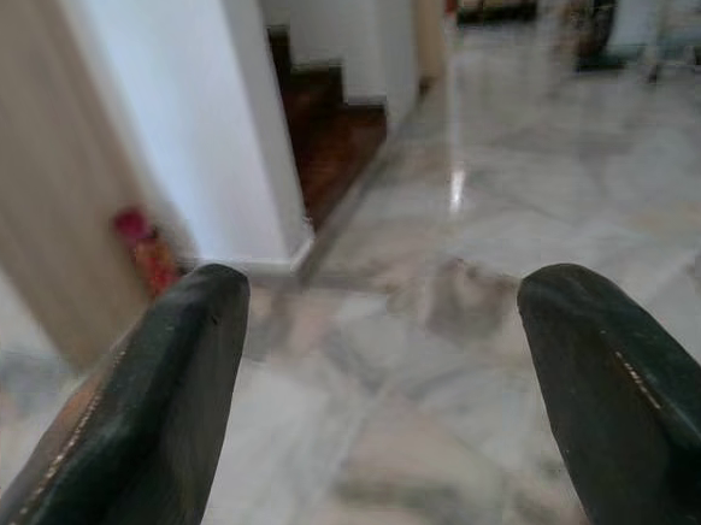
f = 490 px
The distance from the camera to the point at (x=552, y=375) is 4 in.
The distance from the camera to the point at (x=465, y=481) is 36 in.
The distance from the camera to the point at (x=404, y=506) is 35 in.
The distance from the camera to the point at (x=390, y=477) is 36 in.
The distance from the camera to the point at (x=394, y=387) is 42 in.
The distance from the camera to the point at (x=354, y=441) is 39 in.
